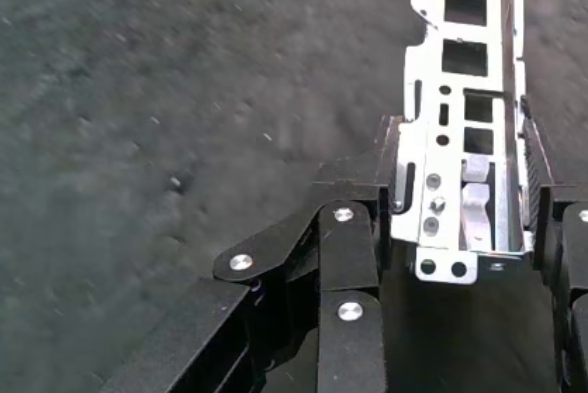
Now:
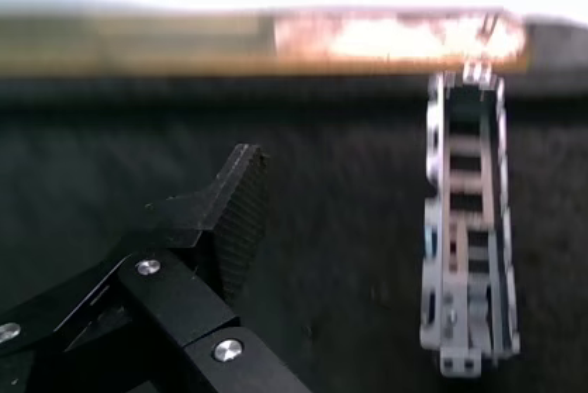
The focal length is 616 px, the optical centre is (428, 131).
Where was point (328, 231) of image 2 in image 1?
[211, 54]
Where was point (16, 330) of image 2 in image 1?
on the gripper
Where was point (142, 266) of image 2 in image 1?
on the gripper
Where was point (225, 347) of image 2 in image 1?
on the gripper
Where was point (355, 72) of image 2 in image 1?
out of view
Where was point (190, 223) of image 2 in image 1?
on the gripper
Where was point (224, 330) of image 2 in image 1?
on the gripper
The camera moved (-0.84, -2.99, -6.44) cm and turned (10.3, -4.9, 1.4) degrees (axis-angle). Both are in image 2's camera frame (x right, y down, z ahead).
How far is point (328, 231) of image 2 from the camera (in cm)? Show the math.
Same point in image 1: (211, 54)
Lens distortion: small
Without the rotation = (211, 54) rotated by (-10.3, 4.9, -1.4) degrees = (269, 170)
Parallax in y = 170 - 231 = -61 px
Pixels from centre = 170 - 131 = 39 px
Depth = (focal length * move down - pixels from centre * move ahead) / parallax = (616 * (-2.99) - 39 * (-6.44)) / (-61) = (-1841.84 - (-251.16)) / (-61) = -1590.68 / (-61) = 26.1 cm
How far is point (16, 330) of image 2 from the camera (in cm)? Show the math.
Same point in image 1: it moves with the camera, so can't triangulate
Depth by eye: about 8.6 cm
